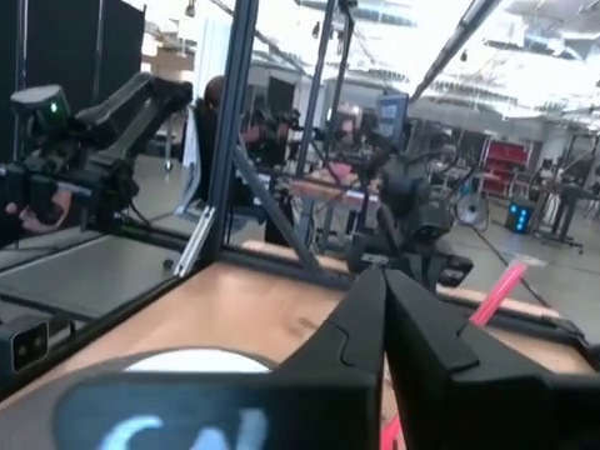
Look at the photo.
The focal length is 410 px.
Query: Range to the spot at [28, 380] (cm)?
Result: About 45.9 cm.
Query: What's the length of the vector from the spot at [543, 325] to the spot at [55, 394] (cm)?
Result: 82.3 cm or so.
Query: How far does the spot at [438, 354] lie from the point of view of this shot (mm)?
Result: 61 mm from the camera.
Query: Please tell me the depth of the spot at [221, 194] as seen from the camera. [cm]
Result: Its depth is about 86.4 cm.
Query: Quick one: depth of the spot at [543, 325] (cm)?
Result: Approximately 78.4 cm.
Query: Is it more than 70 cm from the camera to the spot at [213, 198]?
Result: yes
